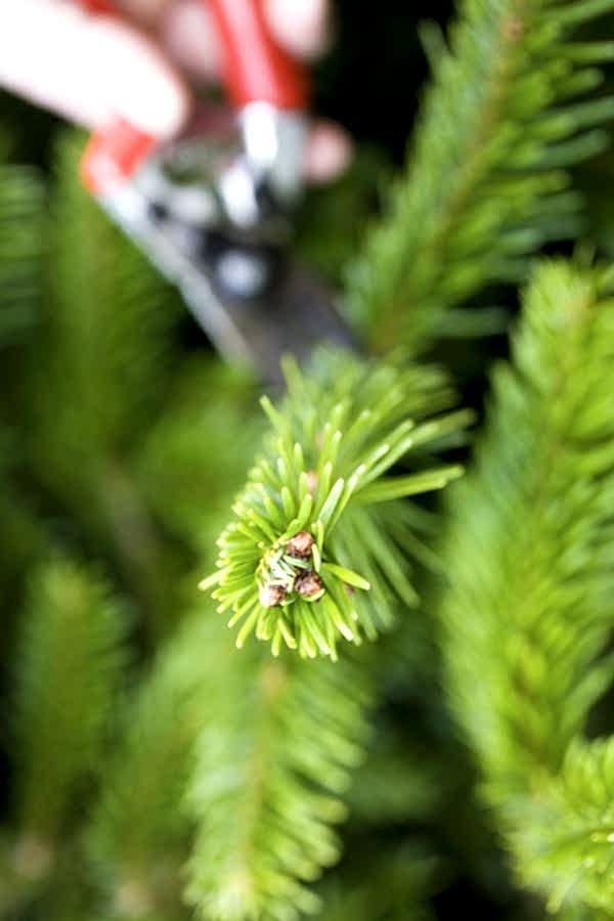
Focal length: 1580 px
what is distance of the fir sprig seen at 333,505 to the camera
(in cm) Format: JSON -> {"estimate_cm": 29.0}
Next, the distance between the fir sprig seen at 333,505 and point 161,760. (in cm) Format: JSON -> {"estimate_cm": 14.5}
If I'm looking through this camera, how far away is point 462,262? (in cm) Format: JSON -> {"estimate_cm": 36.8}
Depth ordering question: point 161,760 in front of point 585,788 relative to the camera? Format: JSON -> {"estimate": false}
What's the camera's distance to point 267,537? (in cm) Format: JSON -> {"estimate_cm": 28.9}
